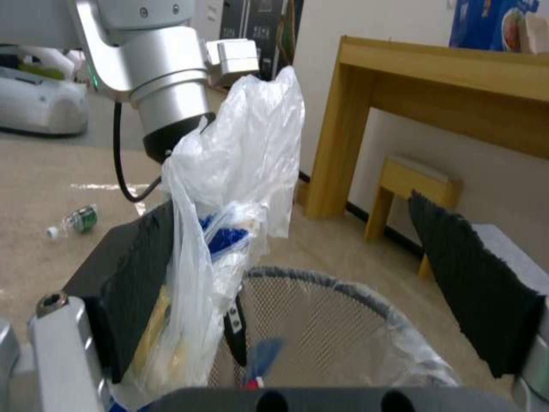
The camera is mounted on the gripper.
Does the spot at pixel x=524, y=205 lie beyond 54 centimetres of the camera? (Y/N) Y
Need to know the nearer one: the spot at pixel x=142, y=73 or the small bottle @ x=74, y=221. the spot at pixel x=142, y=73
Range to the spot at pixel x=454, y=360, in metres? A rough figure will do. ~0.93 metres
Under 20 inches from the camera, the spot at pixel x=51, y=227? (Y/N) N
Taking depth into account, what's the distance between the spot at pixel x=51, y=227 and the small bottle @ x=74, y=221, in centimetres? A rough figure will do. ~7 centimetres
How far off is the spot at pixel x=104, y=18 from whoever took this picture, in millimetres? ~216 millimetres
